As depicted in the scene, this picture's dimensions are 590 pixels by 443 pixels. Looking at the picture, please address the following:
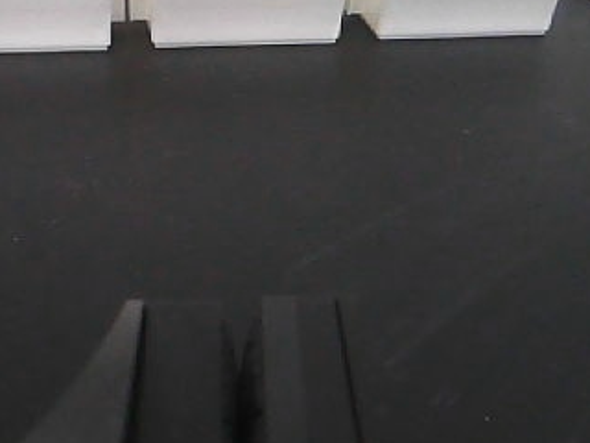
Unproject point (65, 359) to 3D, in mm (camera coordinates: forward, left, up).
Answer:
(351, 88, -52)

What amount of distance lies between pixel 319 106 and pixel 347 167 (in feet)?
0.23

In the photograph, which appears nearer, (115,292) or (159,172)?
(115,292)

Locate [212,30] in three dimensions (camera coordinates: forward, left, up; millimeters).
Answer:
(602, 55, 128)

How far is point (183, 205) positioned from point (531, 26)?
34.2 centimetres

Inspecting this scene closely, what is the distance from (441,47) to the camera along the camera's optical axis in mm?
636

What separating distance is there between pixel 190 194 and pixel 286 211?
1.93 inches

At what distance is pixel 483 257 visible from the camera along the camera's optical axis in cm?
42.9

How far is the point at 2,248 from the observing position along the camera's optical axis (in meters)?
0.41

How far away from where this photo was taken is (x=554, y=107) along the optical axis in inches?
22.33

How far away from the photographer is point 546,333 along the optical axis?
38.8 centimetres

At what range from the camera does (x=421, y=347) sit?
374 millimetres

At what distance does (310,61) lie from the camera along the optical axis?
1.972ft

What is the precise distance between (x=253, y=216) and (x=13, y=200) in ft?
0.38

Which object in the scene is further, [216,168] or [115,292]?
[216,168]

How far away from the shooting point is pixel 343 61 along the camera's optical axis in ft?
1.99

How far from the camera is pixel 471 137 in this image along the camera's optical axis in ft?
1.73

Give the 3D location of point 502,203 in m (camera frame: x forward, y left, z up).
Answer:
(0.470, -0.104, 0.009)

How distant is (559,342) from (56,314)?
0.20 m

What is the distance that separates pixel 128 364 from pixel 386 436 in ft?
0.80

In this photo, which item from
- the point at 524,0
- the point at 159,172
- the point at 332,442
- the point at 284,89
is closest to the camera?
the point at 332,442

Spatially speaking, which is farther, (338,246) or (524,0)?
(524,0)

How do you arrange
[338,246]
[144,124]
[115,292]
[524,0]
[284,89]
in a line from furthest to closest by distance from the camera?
[524,0], [284,89], [144,124], [338,246], [115,292]
